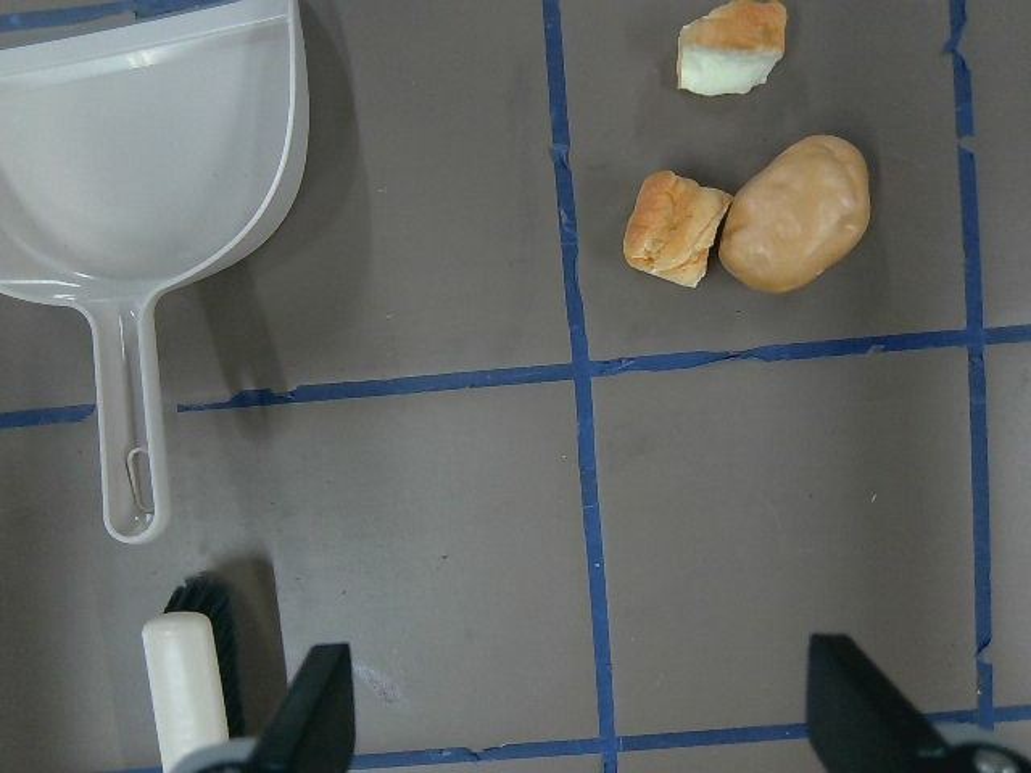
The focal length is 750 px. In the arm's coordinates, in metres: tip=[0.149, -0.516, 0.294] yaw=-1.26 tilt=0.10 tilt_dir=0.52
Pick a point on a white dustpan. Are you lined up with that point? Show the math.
White dustpan: pixel (155, 136)
Where the gripper would land: (550, 472)
Gap right in the picture ≈ -0.231 m
Gap up in the picture ≈ 0.209 m
Picture right, in the arm's axes = (cos(yaw), sin(yaw)) = (cos(-1.26), sin(-1.26)) = (0.306, -0.952)
Picture up, in the arm's axes = (-sin(yaw), cos(yaw)) = (0.952, 0.306)
Move = gap right × picture right + gap up × picture up = -0.231 × (0.306, -0.952) + 0.209 × (0.952, 0.306) = (0.128, 0.284) m
New position = tip + move = (0.149, -0.516) + (0.128, 0.284) = (0.277, -0.232) m
Distance to move = √(0.128² + 0.284²) = 0.312 m
Lined up (within 0.02 m)? 0.312 ≥ 0.02, so no
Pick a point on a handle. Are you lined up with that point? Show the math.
Handle: pixel (134, 471)
Where the gripper would land: (550, 472)
Gap right in the picture ≈ -0.216 m
Gap up in the picture ≈ 0.016 m
Picture right, in the arm's axes = (cos(yaw), sin(yaw)) = (cos(-1.26), sin(-1.26)) = (0.306, -0.952)
Picture up, in the arm's axes = (-sin(yaw), cos(yaw)) = (0.952, 0.306)
Move = gap right × picture right + gap up × picture up = -0.216 × (0.306, -0.952) + 0.016 × (0.952, 0.306) = (-0.051, 0.211) m
New position = tip + move = (0.149, -0.516) + (-0.051, 0.211) = (0.098, -0.305) m
Distance to move = √((-0.051)² + 0.211²) = 0.217 m
Lined up (within 0.02 m)? 0.217 ≥ 0.02, so no
